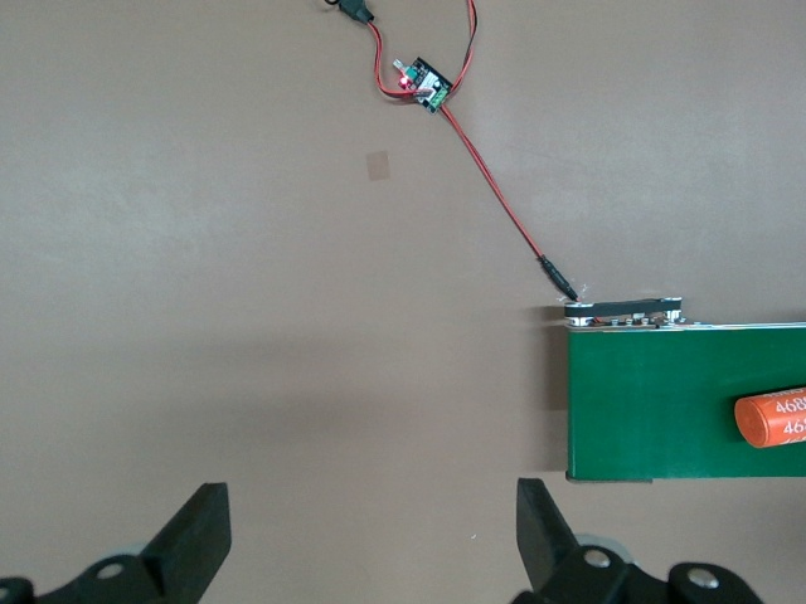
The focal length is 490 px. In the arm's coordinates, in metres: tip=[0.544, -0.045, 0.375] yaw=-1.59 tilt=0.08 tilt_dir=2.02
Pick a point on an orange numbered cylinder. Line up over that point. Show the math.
Orange numbered cylinder: at (771, 420)
Where the gripper would land: (422, 320)
Gap right in the picture ≈ 0.316 m
Gap up in the picture ≈ -0.077 m
Picture right, in the arm's axes = (cos(yaw), sin(yaw)) = (cos(-1.59), sin(-1.59)) = (-0.019, -1.000)
Picture up, in the arm's axes = (-sin(yaw), cos(yaw)) = (1.000, -0.019)
Move = gap right × picture right + gap up × picture up = 0.316 × (-0.019, -1.000) + (-0.077) × (1.000, -0.019) = (-0.083, -0.315) m
Goal = tip + move = (0.544, -0.045) + (-0.083, -0.315) = (0.461, -0.360) m
Distance to move = √((-0.083)² + (-0.315)²) = 0.326 m
Lined up before the move (within 0.02 m)? 0.326 ≥ 0.02, so no
